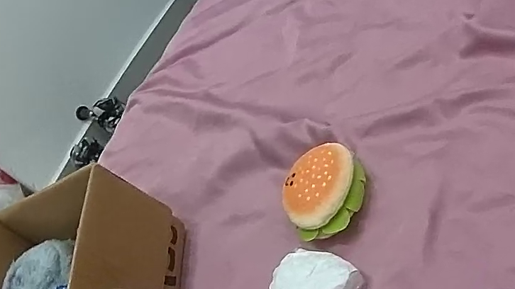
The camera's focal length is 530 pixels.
Given a maximum jaw aperture of 90 millimetres, is the burger toy narrow enough to be grasped between the jaws? Write 1 for yes and 0 for no.
Answer: 1
Left or right: in which direction does the cardboard box located at (130, 239) need to move to be horizontally centred, with the camera kept still?
Answer: right
In the picture, would the white soft block located at (316, 287) be moved right or left to get to the cardboard box located at (130, 239)?
Answer: left
Compared to the cardboard box located at (130, 239), is the burger toy more to the left or to the right in this photo?
Answer: right
Looking at the picture, is the white soft block located at (316, 287) down or up from the cardboard box located at (130, 239)? Just say which.
Answer: down
